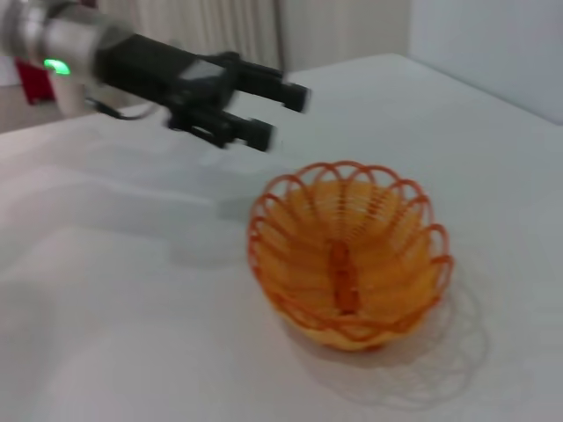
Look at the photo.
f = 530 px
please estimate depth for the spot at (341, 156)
Roughly 52.1 centimetres from the viewpoint.
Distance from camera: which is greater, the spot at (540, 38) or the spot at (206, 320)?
The spot at (540, 38) is further away.
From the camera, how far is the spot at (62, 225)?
Approximately 45.7 centimetres.
